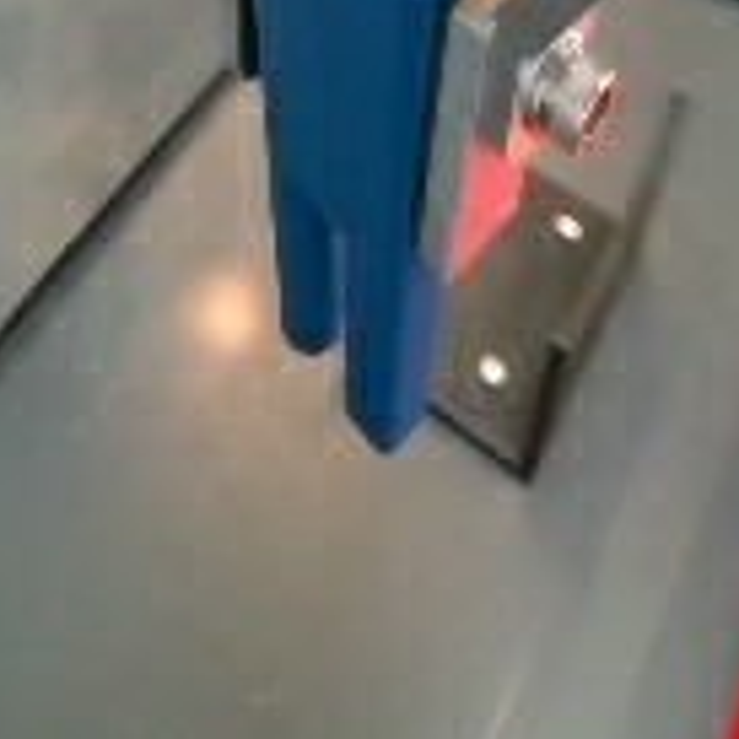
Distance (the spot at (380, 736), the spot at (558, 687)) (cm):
6.9
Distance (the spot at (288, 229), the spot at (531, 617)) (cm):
20.9
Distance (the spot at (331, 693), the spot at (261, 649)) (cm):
3.0
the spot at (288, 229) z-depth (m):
0.171
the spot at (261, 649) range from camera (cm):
32.9
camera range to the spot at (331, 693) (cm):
32.4
